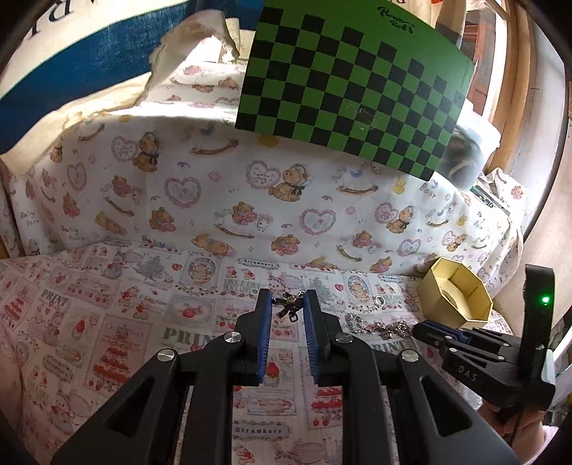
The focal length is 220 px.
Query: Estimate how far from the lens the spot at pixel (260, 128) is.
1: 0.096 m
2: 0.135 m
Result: 2
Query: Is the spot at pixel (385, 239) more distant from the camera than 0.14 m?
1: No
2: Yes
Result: 2
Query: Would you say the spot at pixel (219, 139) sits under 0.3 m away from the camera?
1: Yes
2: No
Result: 1
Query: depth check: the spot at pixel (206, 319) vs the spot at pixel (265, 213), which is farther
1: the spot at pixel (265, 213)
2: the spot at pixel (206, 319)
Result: 1
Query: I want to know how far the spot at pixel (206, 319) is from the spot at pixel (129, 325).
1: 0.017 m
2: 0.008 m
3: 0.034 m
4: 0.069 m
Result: 4
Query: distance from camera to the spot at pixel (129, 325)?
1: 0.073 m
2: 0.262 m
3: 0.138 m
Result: 3
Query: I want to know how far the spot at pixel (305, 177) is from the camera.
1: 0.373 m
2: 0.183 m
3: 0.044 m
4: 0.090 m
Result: 2
